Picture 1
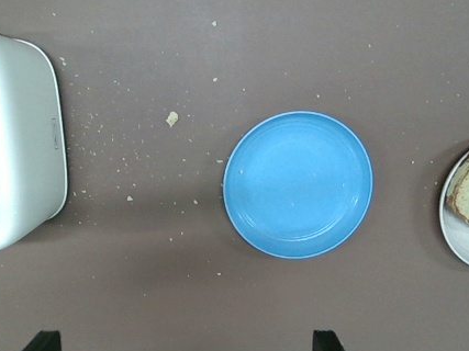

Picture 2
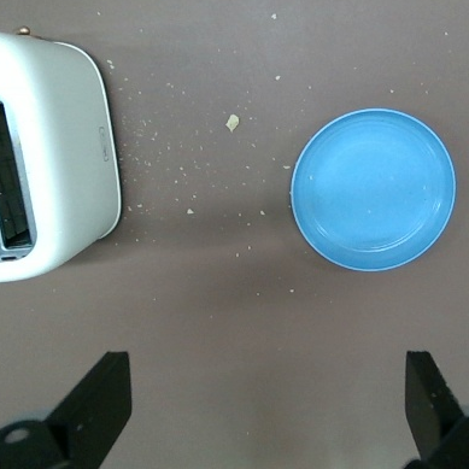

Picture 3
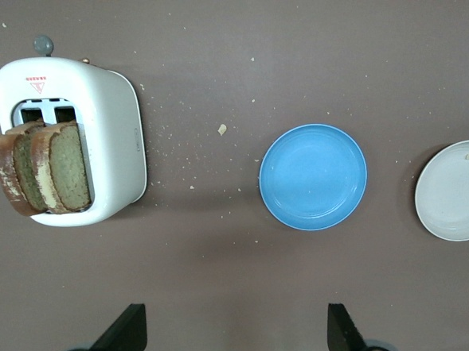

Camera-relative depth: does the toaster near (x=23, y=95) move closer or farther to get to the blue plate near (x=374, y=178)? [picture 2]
farther
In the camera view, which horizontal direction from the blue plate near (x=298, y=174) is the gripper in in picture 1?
left
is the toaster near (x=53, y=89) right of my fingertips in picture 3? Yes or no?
No.
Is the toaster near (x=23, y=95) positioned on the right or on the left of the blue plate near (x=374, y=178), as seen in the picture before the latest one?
left
